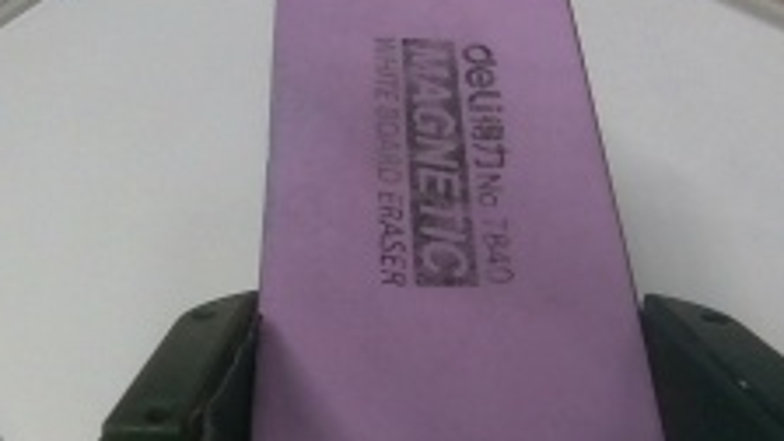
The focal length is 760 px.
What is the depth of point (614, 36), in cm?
22.5
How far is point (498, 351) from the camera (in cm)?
9.1
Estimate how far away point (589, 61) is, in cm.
22.2
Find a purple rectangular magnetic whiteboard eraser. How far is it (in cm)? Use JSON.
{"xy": [460, 435], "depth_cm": 8.6}
